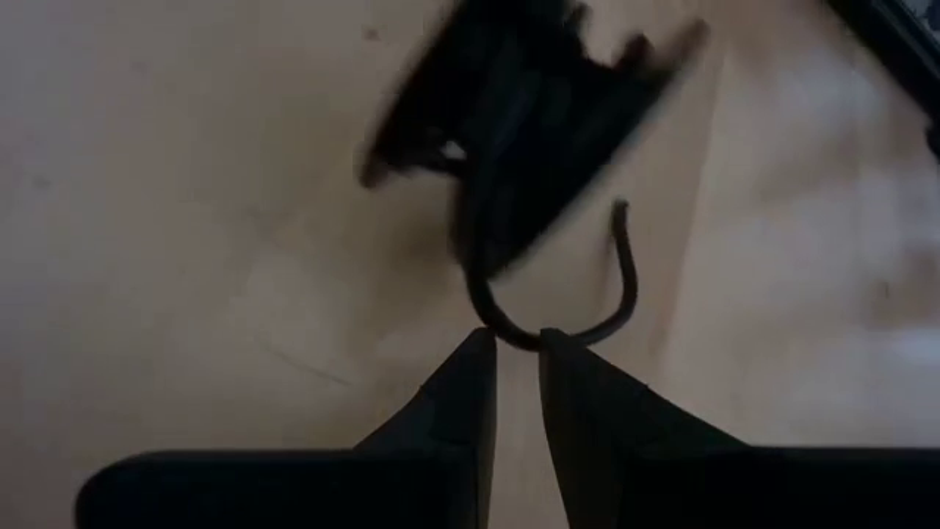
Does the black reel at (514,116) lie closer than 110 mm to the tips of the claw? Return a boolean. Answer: True
